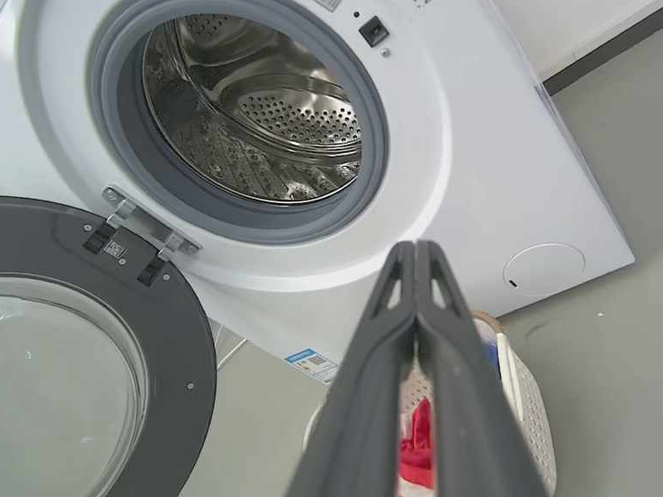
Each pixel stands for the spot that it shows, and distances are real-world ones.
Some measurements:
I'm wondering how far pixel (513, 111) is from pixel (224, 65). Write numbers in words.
Twenty-five inches.
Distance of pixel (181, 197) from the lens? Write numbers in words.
Twenty-five inches.
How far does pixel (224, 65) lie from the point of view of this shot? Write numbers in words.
Thirty-four inches.
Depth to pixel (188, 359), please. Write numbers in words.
Twenty-five inches.
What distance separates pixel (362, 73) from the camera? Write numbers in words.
Seventeen inches.
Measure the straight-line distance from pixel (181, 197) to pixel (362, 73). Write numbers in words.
Twelve inches.
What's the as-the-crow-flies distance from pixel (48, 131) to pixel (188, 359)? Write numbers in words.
Thirteen inches.
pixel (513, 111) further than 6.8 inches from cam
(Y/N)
Y.
